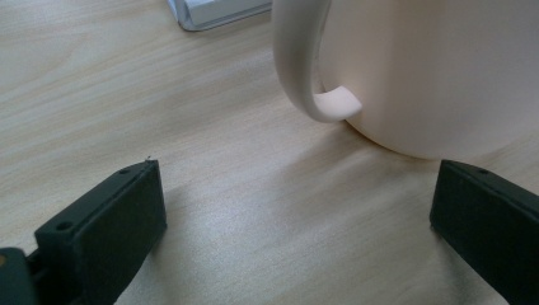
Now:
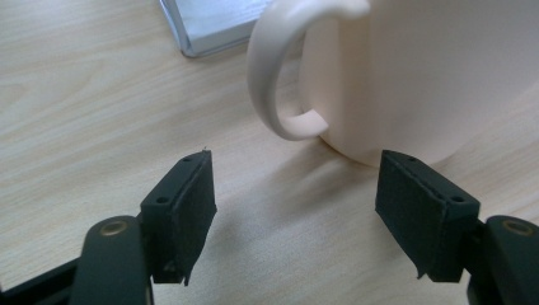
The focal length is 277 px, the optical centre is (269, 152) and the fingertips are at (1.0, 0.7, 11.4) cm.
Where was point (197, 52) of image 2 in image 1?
[198, 24]
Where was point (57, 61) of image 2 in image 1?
[32, 34]
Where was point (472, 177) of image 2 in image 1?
[530, 170]
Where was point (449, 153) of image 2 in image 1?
[501, 145]
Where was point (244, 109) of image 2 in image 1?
[254, 90]
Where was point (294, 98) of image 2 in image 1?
[316, 76]
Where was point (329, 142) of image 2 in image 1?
[359, 129]
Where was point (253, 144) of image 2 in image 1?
[265, 130]
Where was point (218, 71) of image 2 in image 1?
[222, 47]
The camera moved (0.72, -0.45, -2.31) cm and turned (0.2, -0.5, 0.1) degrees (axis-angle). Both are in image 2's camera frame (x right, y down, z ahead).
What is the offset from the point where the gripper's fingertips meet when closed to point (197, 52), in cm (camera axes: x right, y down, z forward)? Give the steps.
Match in image 1: (198, 24)
Lens distortion: small
Corrected for the turn = (198, 24) rotated by (-0.2, 0.5, -0.1) degrees = (200, 26)
Disparity in y = 26 − 52 = -26 px
Pixels from centre = 26 − 152 = -126 px
Depth = (focal length × move down − pixels from centre × move ahead) ÷ disparity = (277 × (-0.45) − (-126) × (-2.31)) ÷ (-26) = (-124.65 − 291.06) ÷ (-26) = -415.71 ÷ (-26) = 16.0 cm
Right of the camera = (x − centre x) × depth ÷ focal length = (197 − 269) × 16.0 ÷ 277 = -4.2 cm
Down from the camera = (y − centre y) × depth ÷ focal length = (52 − 152) × 16.0 ÷ 277 = -5.8 cm
Offset = (right, down, depth) − fingertips = (-4.2, -5.8, 16.0) − (1.0, 0.7, 11.4) = (-5.2, -6.5, 4.6) cm
Between the fingers? no
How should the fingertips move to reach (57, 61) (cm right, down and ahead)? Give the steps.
Match in image 1: (32, 34)
Lens distortion: small
Corrected for the turn = (32, 34) rotated by (-0.2, 0.5, -0.1) degrees = (36, 36)
Disparity in y = 36 − 61 = -25 px
Pixels from centre = 36 − 152 = -116 px
Depth = (focal length × move down − pixels from centre × move ahead) ÷ disparity = (277 × (-0.45) − (-116) × (-2.31)) ÷ (-25) = (-124.65 − 267.96) ÷ (-25) = -392.61 ÷ (-25) = 15.7 cm
Right of the camera ≈ -12.2 cm
Down from the camera ≈ -5.2 cm
Offset = (right, down, depth) − fingertips = (-12.2, -5.2, 15.7) − (1.0, 0.7, 11.4) = (-13.2, -5.9, 4.3) cm
Between the fingers? no
